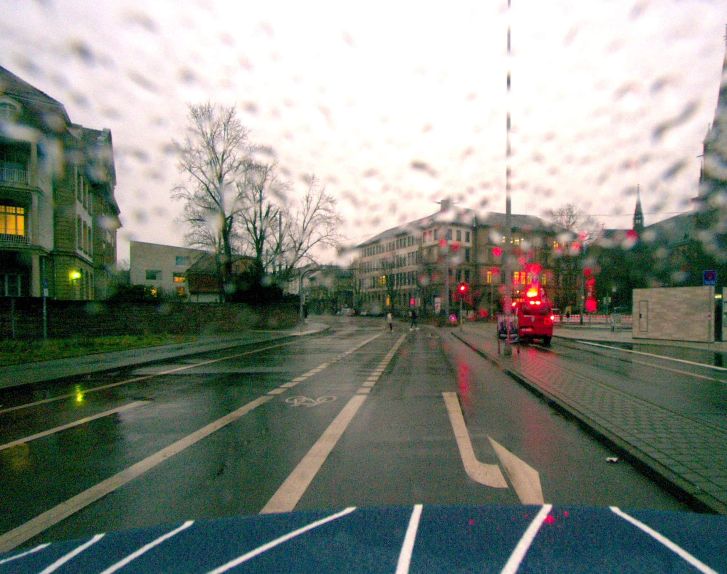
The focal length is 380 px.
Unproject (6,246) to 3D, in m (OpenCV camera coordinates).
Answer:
(-24.71, -2.71, 31.56)

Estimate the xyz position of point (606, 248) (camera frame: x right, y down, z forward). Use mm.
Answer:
(42774, -6872, 61609)

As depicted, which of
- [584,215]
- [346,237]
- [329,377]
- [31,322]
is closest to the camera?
[329,377]

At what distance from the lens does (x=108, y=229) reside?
172ft

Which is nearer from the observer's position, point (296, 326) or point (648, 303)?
point (648, 303)

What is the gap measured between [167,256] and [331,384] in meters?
86.1

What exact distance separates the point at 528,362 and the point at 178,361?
12.3 m

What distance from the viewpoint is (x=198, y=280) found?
6679 centimetres

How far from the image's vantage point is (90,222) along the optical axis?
4456 centimetres

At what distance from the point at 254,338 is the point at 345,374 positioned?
600 inches

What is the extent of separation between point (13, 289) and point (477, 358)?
37.8 m

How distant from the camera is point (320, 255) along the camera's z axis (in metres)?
38.8

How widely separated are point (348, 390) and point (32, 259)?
36652 mm

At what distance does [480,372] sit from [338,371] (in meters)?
4.07

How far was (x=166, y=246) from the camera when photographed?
86010 millimetres

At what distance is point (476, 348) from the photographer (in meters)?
14.8

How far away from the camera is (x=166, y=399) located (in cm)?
852

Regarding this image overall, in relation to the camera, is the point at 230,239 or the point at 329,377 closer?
the point at 329,377

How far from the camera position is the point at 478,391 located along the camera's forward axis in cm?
739

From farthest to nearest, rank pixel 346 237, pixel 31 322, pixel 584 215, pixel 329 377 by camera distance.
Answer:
pixel 584 215
pixel 346 237
pixel 31 322
pixel 329 377

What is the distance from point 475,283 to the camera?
73246 mm

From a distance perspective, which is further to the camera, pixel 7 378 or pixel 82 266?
pixel 82 266

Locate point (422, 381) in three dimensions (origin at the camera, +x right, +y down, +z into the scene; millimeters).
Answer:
(1482, 2264, 8875)
